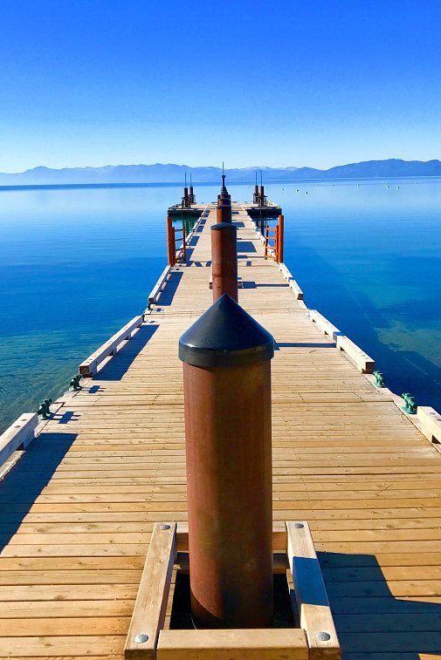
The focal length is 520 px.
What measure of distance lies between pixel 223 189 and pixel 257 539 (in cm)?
1875

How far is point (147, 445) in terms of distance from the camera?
642 centimetres

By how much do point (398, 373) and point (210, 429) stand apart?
16.6 m

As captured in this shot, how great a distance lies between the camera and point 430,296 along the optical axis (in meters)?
31.4

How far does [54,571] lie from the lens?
4150mm

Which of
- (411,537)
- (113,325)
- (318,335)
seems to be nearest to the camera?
(411,537)

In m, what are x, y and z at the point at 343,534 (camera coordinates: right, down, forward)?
(1.09, 1.80, 4.55)

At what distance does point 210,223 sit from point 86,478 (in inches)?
1294

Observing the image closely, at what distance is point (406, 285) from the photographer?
1403 inches

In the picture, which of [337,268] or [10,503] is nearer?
[10,503]

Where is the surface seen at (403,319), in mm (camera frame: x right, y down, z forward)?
(9436, -547, 26630)

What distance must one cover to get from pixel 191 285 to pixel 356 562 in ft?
46.0

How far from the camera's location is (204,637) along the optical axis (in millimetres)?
2964

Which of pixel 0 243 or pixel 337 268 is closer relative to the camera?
pixel 337 268

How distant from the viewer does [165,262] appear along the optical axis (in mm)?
48147

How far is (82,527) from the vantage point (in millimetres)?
4731

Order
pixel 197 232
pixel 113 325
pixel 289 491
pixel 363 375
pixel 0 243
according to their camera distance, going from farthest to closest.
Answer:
pixel 0 243
pixel 197 232
pixel 113 325
pixel 363 375
pixel 289 491

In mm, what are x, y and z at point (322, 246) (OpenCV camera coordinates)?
(11353, -9319, 57305)

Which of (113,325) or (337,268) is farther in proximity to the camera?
(337,268)

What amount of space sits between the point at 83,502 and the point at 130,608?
1597mm

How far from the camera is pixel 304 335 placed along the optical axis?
11667 millimetres

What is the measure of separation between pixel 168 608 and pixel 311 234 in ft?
220

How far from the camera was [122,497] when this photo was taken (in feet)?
17.1
